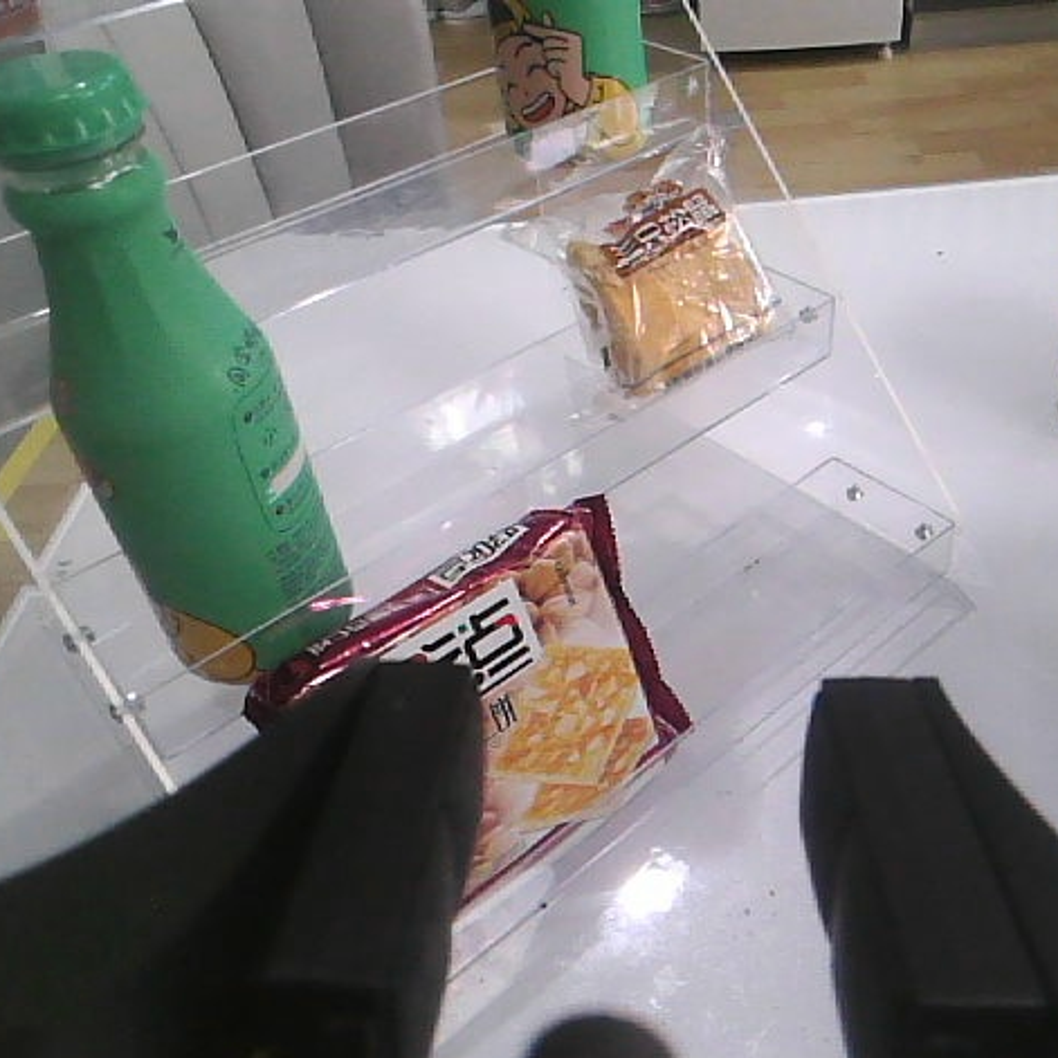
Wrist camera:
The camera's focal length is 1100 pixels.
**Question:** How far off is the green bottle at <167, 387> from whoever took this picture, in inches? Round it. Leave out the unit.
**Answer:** 13

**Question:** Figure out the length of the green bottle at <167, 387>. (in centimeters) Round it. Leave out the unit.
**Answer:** 19

